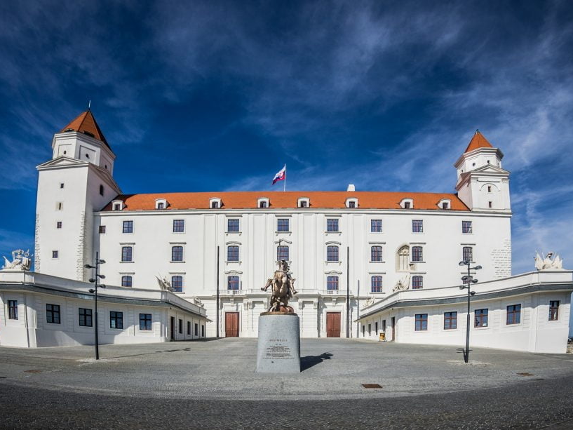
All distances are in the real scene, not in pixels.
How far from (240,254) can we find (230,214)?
4.84m

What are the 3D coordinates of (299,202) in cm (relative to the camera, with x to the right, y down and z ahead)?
(147, -147, 5501)

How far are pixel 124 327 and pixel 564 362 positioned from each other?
26.7m

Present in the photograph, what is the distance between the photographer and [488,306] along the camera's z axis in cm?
3051

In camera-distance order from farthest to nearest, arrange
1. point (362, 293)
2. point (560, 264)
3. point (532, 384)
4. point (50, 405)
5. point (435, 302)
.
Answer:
point (362, 293)
point (435, 302)
point (560, 264)
point (532, 384)
point (50, 405)

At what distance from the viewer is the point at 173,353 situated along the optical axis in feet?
78.0

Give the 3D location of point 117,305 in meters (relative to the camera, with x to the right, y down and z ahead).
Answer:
(-12.01, 6.44, 32.54)

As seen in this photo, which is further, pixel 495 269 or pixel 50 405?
pixel 495 269

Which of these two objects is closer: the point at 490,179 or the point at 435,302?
the point at 435,302

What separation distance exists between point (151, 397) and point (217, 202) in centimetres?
4406

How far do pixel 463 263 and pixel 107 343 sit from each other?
2382cm

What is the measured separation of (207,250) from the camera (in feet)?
173

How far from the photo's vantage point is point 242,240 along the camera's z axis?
53.1 m

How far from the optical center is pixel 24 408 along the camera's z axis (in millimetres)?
9302

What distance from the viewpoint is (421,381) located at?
14956mm

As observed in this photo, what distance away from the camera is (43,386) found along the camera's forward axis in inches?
532

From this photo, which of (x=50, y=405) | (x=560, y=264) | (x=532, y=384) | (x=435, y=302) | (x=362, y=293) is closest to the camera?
(x=50, y=405)

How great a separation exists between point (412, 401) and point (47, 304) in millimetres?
25065

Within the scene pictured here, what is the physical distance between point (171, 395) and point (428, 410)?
663 cm

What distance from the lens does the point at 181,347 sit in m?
27.9

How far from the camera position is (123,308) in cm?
3279

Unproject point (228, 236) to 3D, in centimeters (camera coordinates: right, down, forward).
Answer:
(-666, 245, 5324)

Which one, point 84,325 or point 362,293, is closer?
point 84,325
